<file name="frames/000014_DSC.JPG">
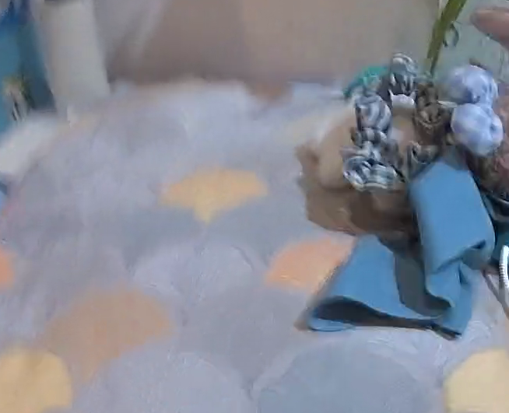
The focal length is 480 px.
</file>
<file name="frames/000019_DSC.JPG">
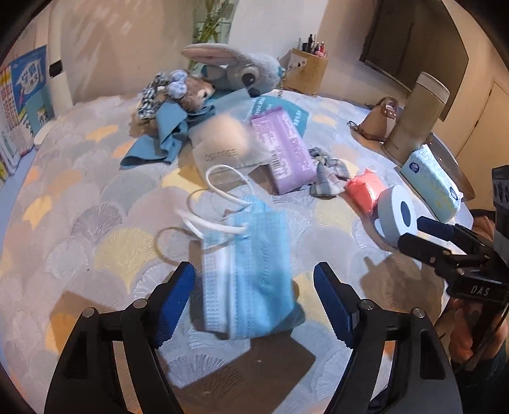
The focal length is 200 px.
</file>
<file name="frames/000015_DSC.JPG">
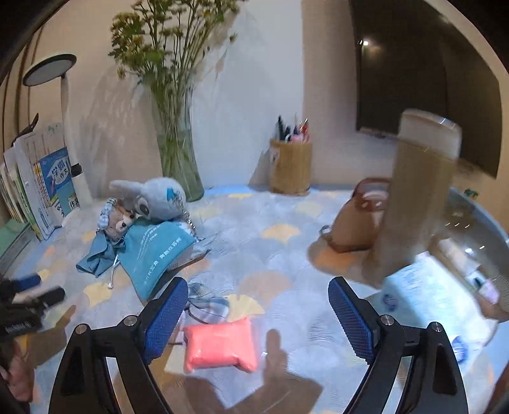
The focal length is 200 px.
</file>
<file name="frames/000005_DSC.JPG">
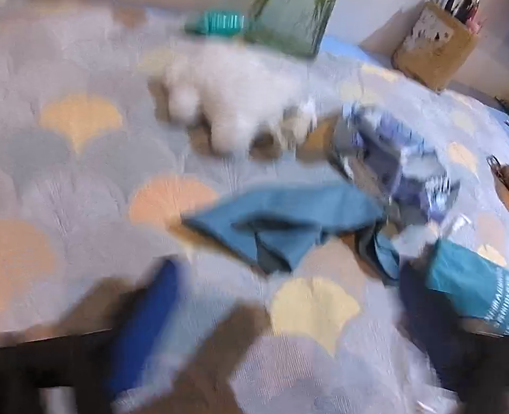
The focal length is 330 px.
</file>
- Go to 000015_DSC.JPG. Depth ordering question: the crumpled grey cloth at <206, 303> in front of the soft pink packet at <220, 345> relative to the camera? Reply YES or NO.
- NO.
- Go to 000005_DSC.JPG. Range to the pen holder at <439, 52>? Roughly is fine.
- Approx. 14 inches.
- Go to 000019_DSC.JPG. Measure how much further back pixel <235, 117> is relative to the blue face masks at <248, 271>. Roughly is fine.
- Approx. 3 inches.
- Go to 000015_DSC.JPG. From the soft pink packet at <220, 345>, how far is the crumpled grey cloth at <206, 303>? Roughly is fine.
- Approx. 3 inches.
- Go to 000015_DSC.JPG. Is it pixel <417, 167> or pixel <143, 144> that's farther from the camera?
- Pixel <143, 144>.
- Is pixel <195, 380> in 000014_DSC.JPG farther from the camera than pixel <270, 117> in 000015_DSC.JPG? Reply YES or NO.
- NO.
